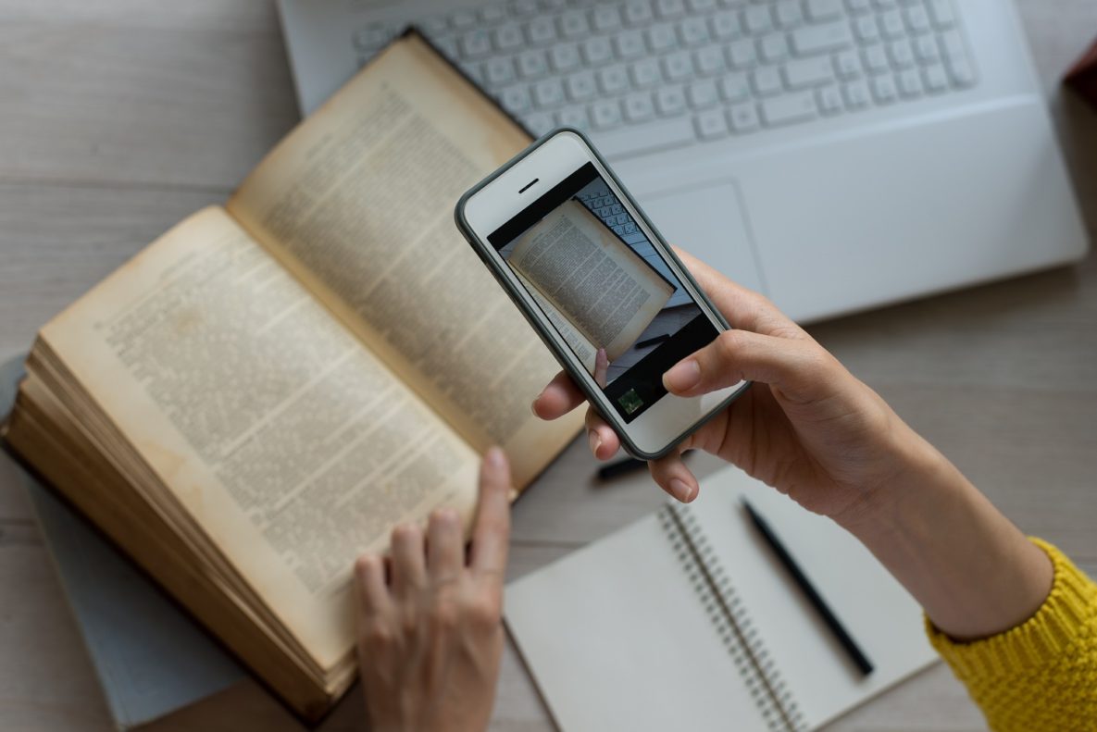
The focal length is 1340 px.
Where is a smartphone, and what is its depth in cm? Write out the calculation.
Pixel: (597, 286)
Edge pixels: (515, 158), (692, 430)
Size in pixels = √((692 - 515)² + (430 - 158)²) = 325 px
Real size ≈ 14.1 cm
Distance = focal length · real size / size in pixels = 1340 · 14.1 / 325 = 58.1 cm
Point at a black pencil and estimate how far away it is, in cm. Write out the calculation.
Pixel: (811, 590)
Edge pixels: (742, 499), (870, 672)
Size in pixels = √((870 - 742)² + (672 - 499)²) = 215 px
Real size ≈ 11.5 cm
Distance = focal length · real size / size in pixels = 1340 · 11.5 / 215 = 71.7 cm
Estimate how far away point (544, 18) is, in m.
0.726
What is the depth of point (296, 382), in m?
0.674
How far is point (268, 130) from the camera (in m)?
0.744
